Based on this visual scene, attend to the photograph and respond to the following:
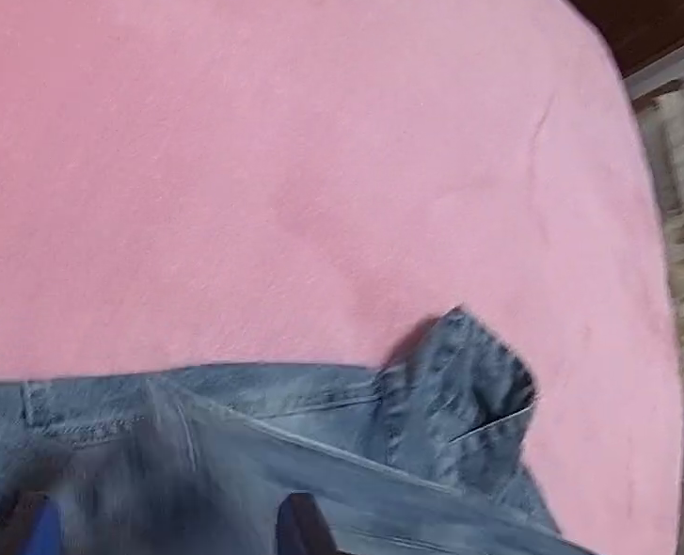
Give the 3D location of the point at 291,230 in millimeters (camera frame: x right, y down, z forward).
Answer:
(-33, -31, 387)

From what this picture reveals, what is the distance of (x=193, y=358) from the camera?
303mm

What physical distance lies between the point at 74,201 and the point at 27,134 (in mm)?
49

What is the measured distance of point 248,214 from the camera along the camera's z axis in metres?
0.37

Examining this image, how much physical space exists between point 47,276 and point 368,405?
213mm

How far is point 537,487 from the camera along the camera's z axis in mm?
492

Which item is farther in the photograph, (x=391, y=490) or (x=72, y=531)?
(x=391, y=490)

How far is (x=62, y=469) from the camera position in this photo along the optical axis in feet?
0.74

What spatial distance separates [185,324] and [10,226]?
0.359 ft

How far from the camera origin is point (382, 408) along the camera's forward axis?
0.38 metres

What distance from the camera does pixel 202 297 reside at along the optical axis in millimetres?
322

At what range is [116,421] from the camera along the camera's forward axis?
254 mm

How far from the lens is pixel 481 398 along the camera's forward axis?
1.418ft

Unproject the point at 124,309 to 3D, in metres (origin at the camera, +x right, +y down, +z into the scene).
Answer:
(-0.113, 0.015, 0.287)

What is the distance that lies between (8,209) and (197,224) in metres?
0.11

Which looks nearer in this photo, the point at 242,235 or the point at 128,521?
the point at 128,521

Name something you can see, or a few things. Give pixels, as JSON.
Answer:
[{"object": "bed", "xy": [149, 39]}]
